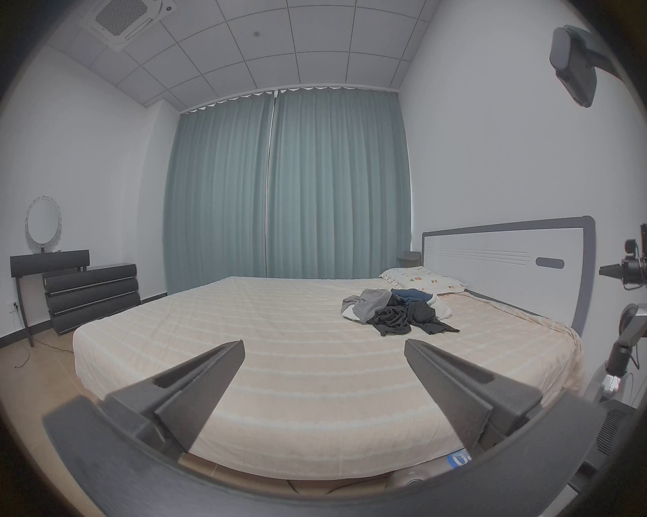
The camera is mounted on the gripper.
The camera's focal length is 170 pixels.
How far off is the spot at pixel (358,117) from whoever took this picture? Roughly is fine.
Roughly 181 cm.
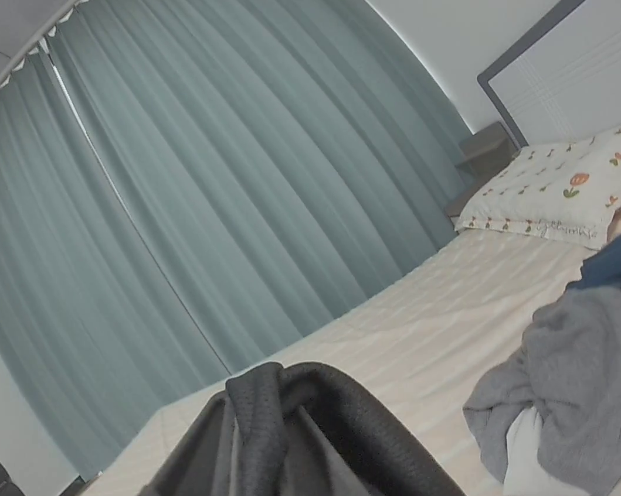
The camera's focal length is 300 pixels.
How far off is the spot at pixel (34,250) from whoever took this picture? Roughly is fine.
Roughly 140 cm.
